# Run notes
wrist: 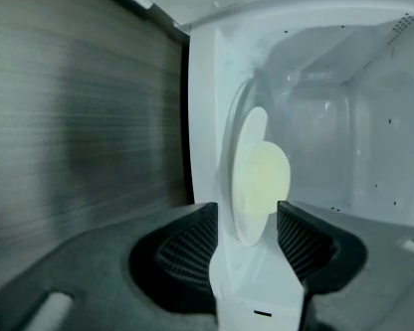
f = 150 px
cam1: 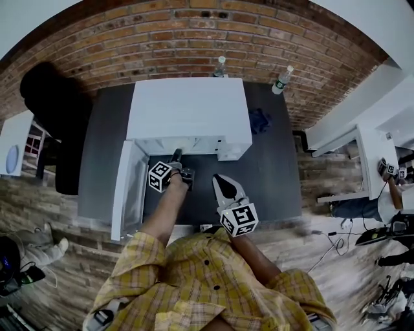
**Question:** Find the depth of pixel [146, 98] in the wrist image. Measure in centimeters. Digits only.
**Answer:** 11.6

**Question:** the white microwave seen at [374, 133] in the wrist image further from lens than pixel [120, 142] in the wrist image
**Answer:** Yes

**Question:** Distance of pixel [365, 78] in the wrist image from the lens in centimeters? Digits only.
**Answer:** 13.2

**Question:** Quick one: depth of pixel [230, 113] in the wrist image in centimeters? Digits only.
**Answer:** 12.4

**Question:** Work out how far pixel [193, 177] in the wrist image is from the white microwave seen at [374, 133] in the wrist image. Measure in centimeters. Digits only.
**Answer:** 28.8

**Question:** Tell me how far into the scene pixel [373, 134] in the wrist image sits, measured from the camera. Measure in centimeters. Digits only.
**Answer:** 14.9

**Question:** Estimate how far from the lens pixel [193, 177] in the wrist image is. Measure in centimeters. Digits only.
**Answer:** 13.7

